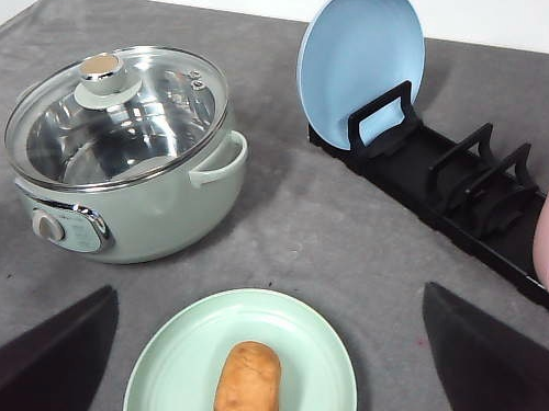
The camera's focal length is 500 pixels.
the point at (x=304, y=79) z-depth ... 56 centimeters
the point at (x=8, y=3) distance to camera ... 119 centimeters
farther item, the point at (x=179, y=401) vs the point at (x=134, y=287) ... The point at (x=134, y=287)
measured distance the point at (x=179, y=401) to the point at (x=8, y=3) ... 115 centimeters
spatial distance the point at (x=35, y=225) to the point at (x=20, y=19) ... 71 centimeters
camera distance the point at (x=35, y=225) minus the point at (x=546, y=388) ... 41 centimeters
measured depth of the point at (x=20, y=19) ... 100 centimeters
